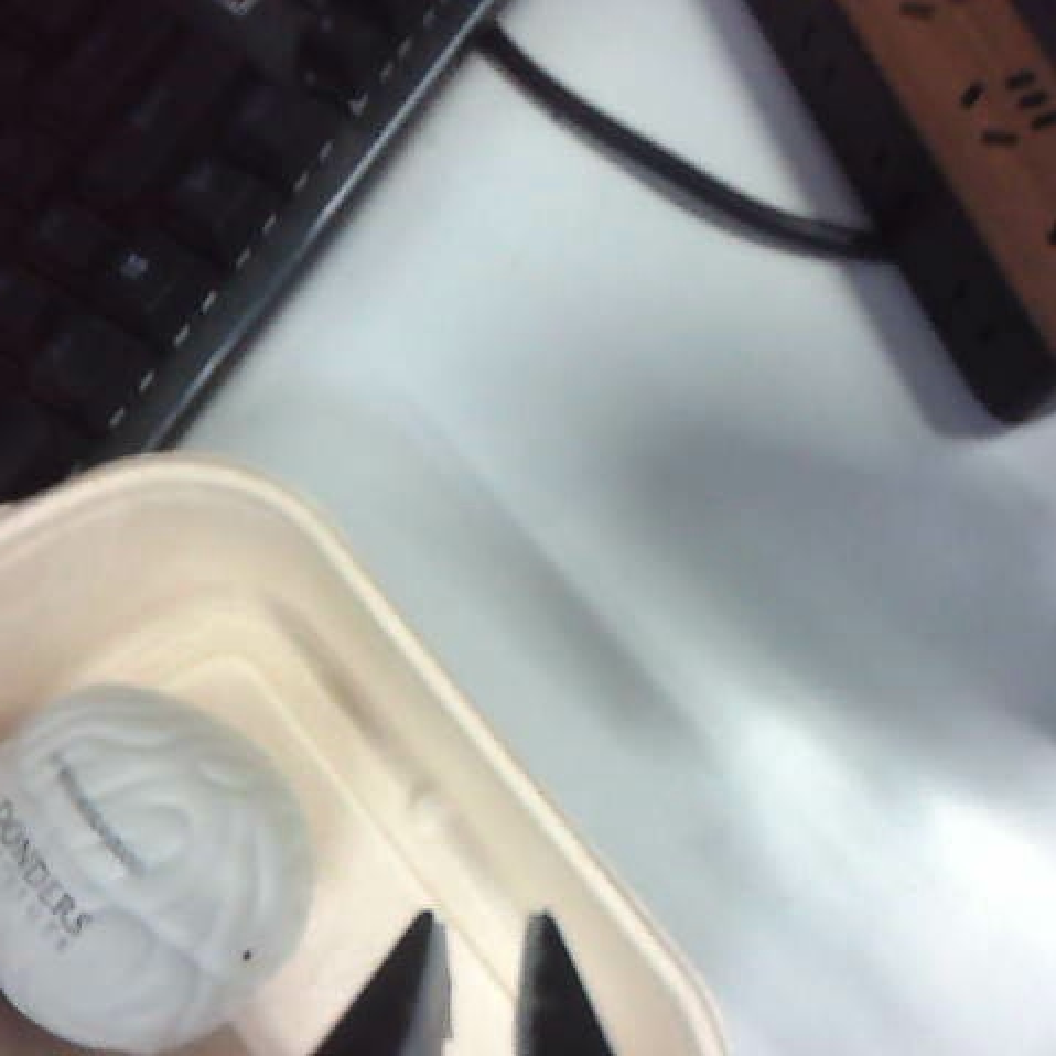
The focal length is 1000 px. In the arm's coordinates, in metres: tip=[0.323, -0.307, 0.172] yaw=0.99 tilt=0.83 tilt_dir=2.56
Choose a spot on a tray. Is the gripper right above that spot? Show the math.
Tray: pixel (587, 927)
Spot straight below the gripper: (531, 893)
Offset right in the image ≈ 0.012 m
Offset up in the image ≈ -0.005 m
Image right, in the arm's axes = (cos(yaw), sin(yaw)) = (cos(0.99), sin(0.99)) = (0.549, 0.836)
Image up, in the arm's axes = (-sin(yaw), cos(yaw)) = (-0.836, 0.549)
Move = offset right · image right + offset up · image up = 0.012 · (0.549, 0.836) + (-0.005) · (-0.836, 0.549) = (0.011, 0.007) m
Goal = tip + move = (0.323, -0.307) + (0.011, 0.007) = (0.334, -0.300) m
Distance to move = √(0.011² + 0.007²) = 0.013 m
Lined up (within 0.02 m)? 0.013 < 0.02, so yes
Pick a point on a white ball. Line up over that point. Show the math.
White ball: pixel (128, 889)
Spot straight below the gripper: (531, 893)
Offset right in the image ≈ -0.069 m
Offset up in the image ≈ 0.000 m
Image right, in the arm's axes = (cos(yaw), sin(yaw)) = (cos(0.99), sin(0.99)) = (0.549, 0.836)
Image up, in the arm's axes = (-sin(yaw), cos(yaw)) = (-0.836, 0.549)
Move = offset right · image right + offset up · image up = -0.069 · (0.549, 0.836) + 0.000 · (-0.836, 0.549) = (-0.038, -0.058) m
Goal = tip + move = (0.323, -0.307) + (-0.038, -0.058) = (0.285, -0.365) m
Distance to move = √((-0.038)² + (-0.058)²) = 0.069 m
Already lined up (within 0.02 m)? 0.069 ≥ 0.02, so no
